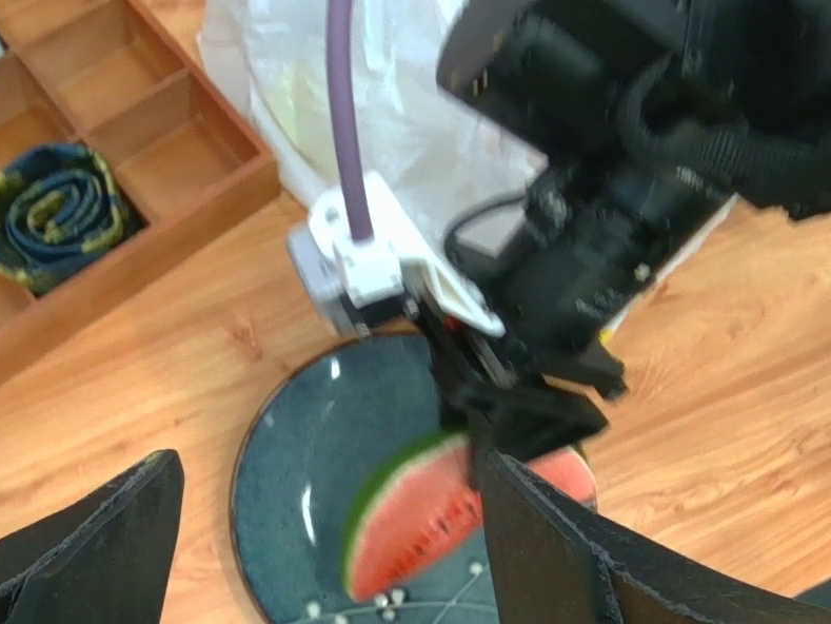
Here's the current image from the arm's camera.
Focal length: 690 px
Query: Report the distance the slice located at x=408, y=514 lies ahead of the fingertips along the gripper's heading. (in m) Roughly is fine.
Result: 0.10 m
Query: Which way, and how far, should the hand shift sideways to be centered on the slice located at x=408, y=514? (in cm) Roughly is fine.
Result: Right by 4 cm
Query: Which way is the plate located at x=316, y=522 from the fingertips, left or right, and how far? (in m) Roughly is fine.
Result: Left by 0.01 m
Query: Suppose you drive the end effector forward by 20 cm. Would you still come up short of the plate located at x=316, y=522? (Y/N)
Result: N
